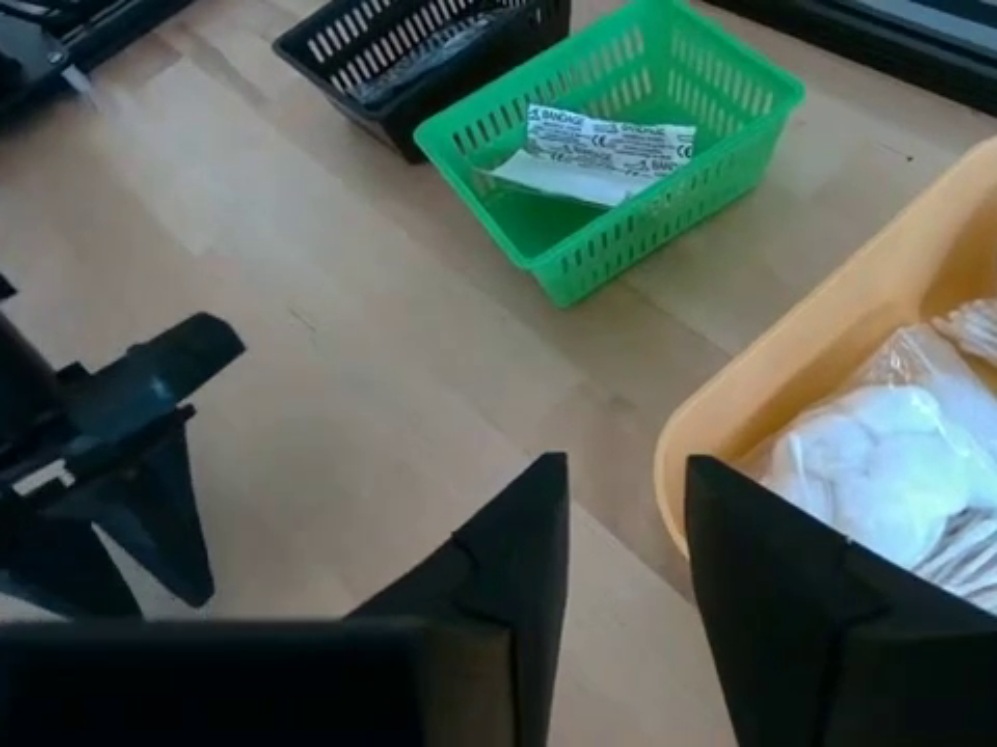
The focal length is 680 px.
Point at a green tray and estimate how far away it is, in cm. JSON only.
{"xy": [730, 94], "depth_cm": 34.0}
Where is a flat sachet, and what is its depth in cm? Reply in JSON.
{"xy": [593, 154], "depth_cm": 34.3}
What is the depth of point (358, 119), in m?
0.38
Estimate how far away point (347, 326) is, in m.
0.35
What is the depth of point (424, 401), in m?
0.32
